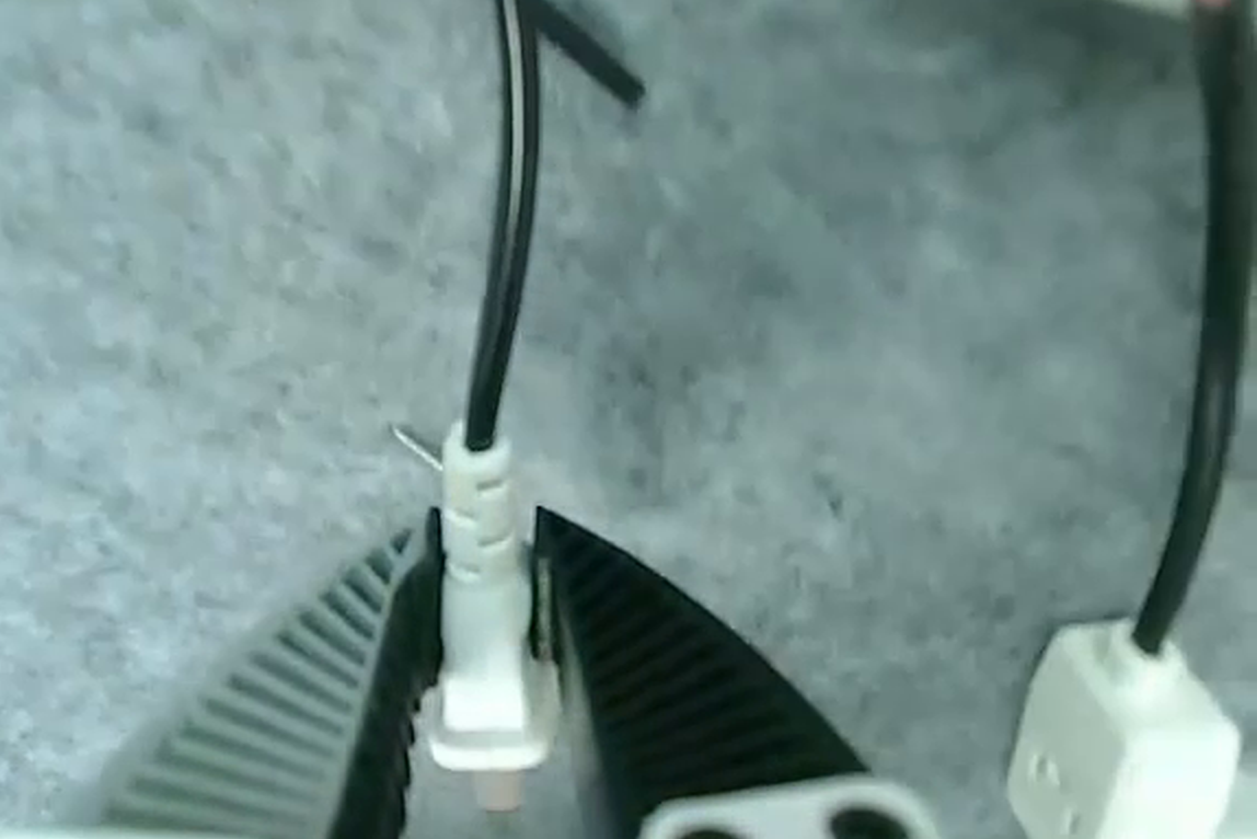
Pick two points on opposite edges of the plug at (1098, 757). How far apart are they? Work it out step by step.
Physical span ≈ 3.6 cm
Opposite edges: (1017, 738), (1232, 790)
Span in pixels = sqrt((1232 - 1017)^2 + (790 - 738)^2) = 221 px
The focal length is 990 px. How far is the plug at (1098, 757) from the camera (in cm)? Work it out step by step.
Depth = focal length * physical span / span in pixels = 990 * 3.6 / 221 = 16.1 cm
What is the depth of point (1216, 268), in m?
0.125
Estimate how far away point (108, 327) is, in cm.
14.3
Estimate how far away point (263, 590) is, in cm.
17.2
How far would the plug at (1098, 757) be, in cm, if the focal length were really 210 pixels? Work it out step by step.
Depth = focal length * physical span / span in pixels = 210 * 3.6 / 221 = 3.4 cm
